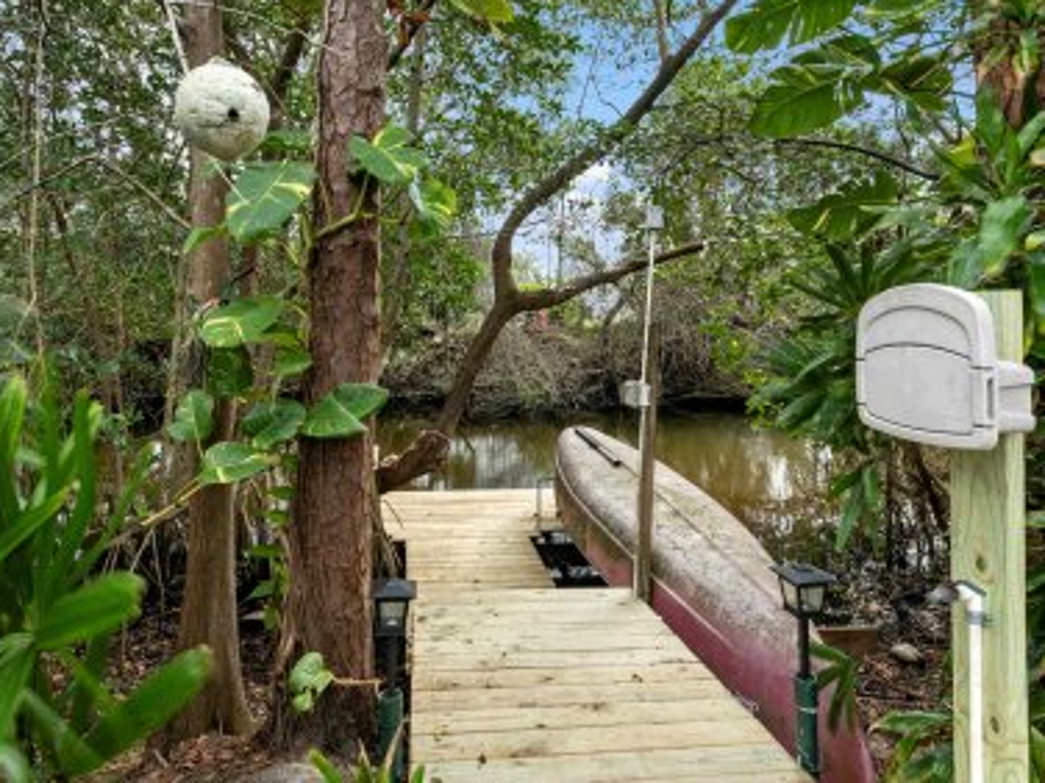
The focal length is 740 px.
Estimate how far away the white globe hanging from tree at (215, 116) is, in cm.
160.7
